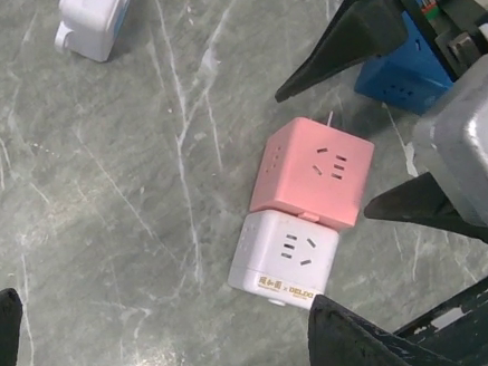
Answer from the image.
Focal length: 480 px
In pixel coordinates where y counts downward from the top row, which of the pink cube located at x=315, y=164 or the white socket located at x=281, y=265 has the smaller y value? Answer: the pink cube
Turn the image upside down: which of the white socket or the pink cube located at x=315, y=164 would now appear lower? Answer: the pink cube
